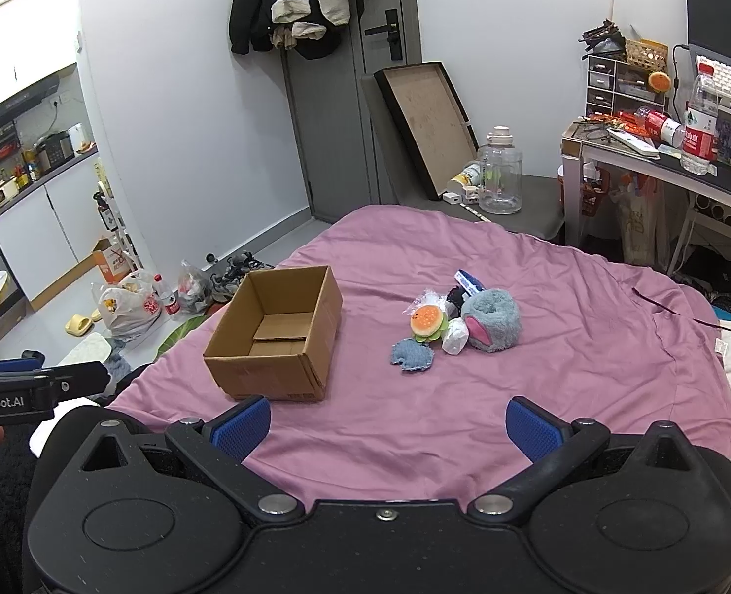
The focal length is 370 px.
### What's the depth of the cardboard box at x=278, y=330 in this frame in centimetres? Digits only.
61.7

### What's the depth of point x=314, y=229 in this frame in centimetres? Digits only.
192.9

### What's the depth of point x=95, y=187 in this frame in centimetres? Digits only.
195.1

### What's the depth of point x=391, y=4 in this frame in centimetres? Digits only.
103.9

### What's the depth of point x=691, y=379 in this frame in centimetres? Digits only.
37.2

### What's the depth of point x=502, y=321 in this frame in centimetres? Digits only.
47.6

### Measure the straight-line distance from point x=391, y=4 to the cardboard box at x=278, y=330. Answer in centimetres. Digits only.
123.4

